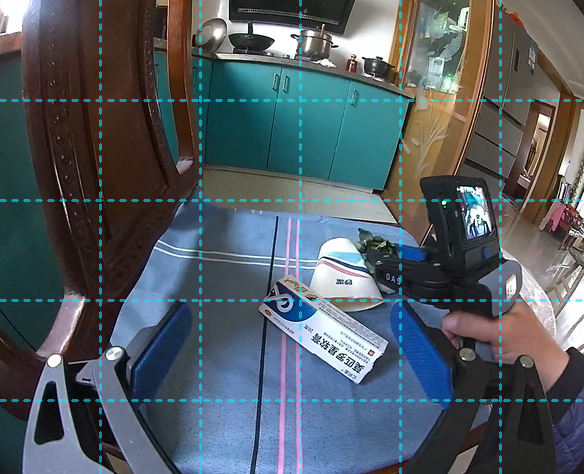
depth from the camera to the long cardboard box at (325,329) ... 8.9 inches.
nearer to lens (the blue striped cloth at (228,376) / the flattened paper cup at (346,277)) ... The blue striped cloth.
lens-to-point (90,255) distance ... 5.3 inches.
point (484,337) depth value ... 5.2 inches.
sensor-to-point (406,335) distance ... 3.7 inches.
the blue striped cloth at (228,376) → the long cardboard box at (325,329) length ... 4.1 inches.
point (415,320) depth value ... 3.5 inches.
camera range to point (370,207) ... 60.4 inches.
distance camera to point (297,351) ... 9.0 inches.
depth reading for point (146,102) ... 7.7 inches.
